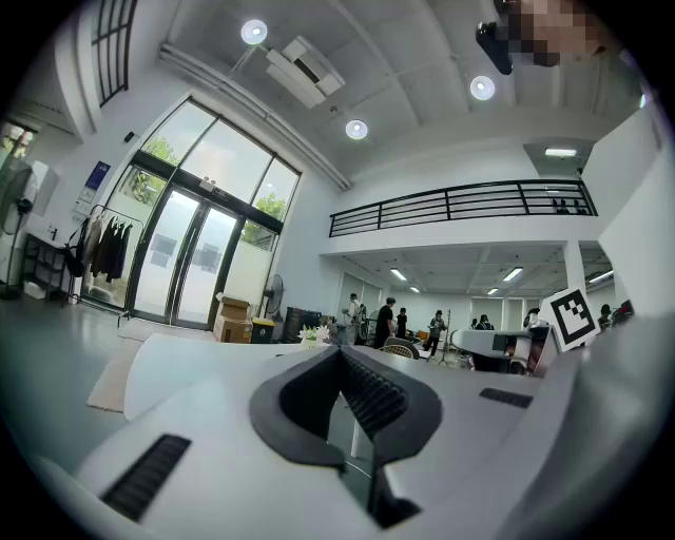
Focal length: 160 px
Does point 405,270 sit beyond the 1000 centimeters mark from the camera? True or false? False
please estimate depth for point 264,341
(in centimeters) It's 242.3 centimeters away.
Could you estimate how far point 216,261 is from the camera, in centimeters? 261.0 centimeters, roughly.
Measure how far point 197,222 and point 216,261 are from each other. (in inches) Around 32.1 inches.
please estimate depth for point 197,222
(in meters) Its depth is about 2.298 meters.
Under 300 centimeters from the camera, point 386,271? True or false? False
